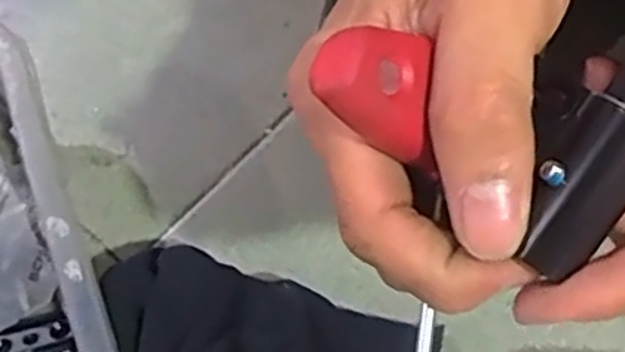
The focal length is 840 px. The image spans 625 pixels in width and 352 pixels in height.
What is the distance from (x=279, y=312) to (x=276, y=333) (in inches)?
0.42

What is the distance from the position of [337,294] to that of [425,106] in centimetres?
24.9

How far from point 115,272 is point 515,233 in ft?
0.806

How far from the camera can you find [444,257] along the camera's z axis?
194mm

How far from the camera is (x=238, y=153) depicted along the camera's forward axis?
18.14 inches

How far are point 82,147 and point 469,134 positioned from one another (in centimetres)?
31.8

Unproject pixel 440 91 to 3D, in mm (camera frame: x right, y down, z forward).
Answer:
(29, -19, 188)

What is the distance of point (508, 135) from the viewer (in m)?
0.184

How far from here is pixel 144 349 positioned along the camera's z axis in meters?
0.355

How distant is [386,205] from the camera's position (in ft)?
0.653

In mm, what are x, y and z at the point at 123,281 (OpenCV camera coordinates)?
(-84, 48, 383)

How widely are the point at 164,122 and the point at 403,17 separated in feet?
0.922

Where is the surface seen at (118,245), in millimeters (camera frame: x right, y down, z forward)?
(-99, 37, 442)

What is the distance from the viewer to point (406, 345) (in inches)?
16.14

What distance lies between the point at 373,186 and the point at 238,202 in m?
0.256

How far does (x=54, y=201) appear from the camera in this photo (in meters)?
0.378

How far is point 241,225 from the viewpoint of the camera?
445 mm

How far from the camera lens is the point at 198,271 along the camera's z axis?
37.7cm
